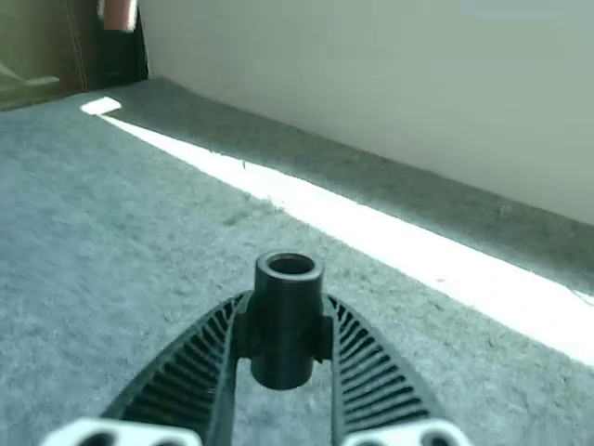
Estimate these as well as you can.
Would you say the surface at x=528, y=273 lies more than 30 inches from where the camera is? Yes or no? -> no
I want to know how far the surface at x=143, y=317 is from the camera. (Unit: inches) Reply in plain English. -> From where the picture was taken, the surface at x=143, y=317 is about 11.1 inches away.
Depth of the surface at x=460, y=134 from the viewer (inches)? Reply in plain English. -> The z-distance from the camera to the surface at x=460, y=134 is 17.9 inches.
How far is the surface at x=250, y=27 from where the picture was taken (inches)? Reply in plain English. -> By my estimate, the surface at x=250, y=27 is 22.3 inches from the camera.
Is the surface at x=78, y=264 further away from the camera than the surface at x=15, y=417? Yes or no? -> yes
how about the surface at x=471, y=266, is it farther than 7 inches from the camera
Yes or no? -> yes
